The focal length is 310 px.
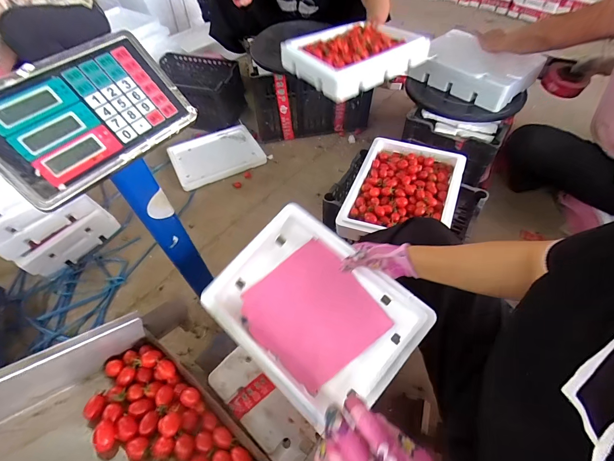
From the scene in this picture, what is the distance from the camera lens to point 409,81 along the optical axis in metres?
1.081

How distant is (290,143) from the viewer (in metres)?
1.311

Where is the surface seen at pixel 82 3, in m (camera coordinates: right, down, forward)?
(-0.835, -0.844, 1.157)

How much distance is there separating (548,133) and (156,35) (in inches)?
65.53

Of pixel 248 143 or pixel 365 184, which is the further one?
pixel 248 143

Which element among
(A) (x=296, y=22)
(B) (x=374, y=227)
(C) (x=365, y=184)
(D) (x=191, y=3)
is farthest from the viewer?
(D) (x=191, y=3)

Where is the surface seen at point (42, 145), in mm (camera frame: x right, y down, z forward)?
(-319, -102, 375)

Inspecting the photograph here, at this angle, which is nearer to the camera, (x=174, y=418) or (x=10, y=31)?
(x=174, y=418)

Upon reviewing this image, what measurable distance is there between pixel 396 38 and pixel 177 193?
0.893 meters

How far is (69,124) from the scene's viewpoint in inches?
15.40

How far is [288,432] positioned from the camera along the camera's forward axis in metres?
0.557

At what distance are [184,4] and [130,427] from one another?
200.9cm

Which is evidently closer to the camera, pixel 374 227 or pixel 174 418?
pixel 174 418

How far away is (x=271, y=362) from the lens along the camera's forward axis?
52.7cm

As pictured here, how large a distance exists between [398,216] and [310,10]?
95.9cm

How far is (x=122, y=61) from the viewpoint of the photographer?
1.397 ft

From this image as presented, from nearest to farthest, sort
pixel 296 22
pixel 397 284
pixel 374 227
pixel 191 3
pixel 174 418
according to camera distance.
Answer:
pixel 174 418, pixel 397 284, pixel 374 227, pixel 296 22, pixel 191 3

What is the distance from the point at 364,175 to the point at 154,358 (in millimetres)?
655

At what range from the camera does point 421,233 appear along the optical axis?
0.604 meters

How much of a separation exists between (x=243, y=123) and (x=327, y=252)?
0.918 meters

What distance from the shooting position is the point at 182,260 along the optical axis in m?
0.679

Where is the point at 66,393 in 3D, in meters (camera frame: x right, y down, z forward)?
(-0.341, 0.231, 0.440)

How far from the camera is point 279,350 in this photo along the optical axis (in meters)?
0.598
